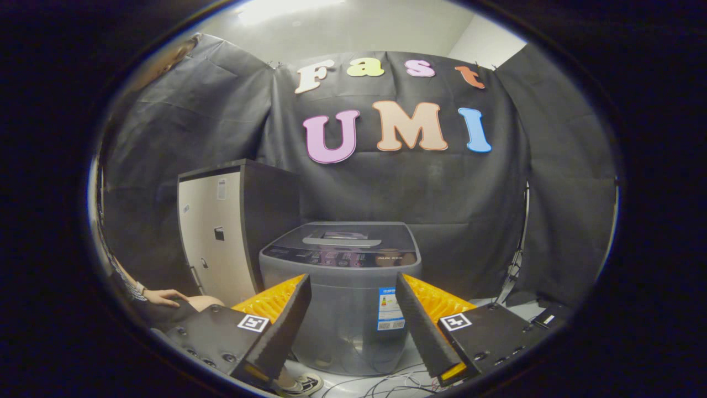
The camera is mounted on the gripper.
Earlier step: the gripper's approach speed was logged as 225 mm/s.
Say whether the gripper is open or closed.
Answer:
The gripper is open, with a wide gap between its two fingers.
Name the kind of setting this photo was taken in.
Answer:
An indoor space hung with black fabric
Quick sanity check: point (288, 151) more than 50 inches out from the camera?
Answer:
No.
depth of the tall cabinet located at (221, 232)
Measure in inches.
Answer:
15
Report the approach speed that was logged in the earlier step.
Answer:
225 mm/s
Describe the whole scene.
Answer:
A fisheye view shows a dark grey top-loading washing machine between two gripper fingers with yellow-orange inner parts. A cabinet with a light front stands to the left, and black fabric covers the walls, with colourful letters spelling "Fast UMI" on the back one. A person's hand and a shoe are partly visible at the lower left.
